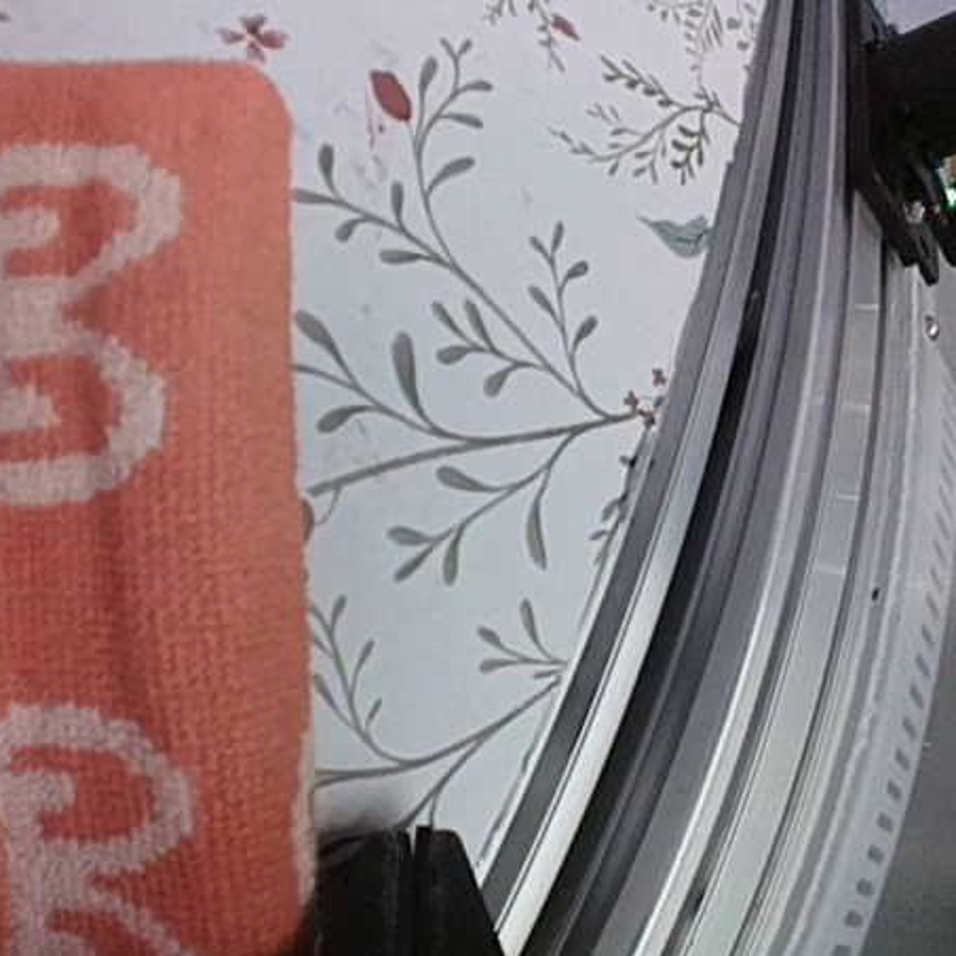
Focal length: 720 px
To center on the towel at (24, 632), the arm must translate left.
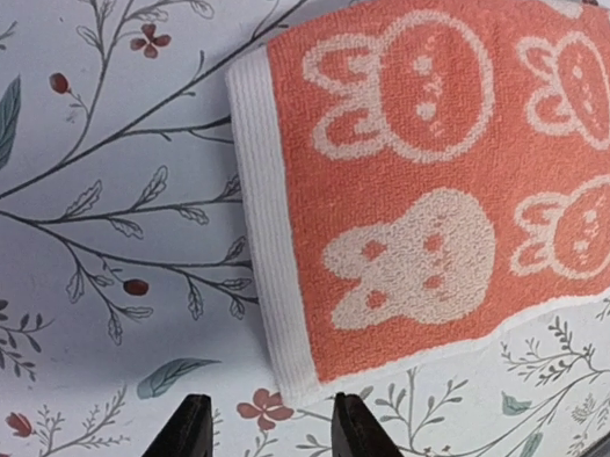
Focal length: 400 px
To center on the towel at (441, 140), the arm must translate right.
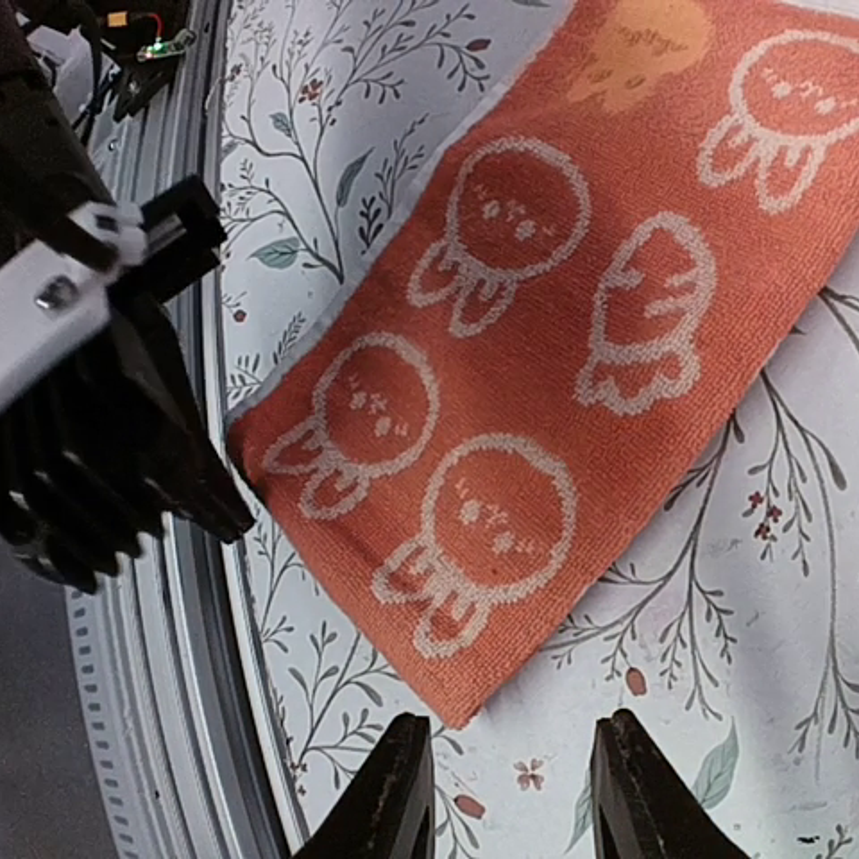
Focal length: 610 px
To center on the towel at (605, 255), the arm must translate right.
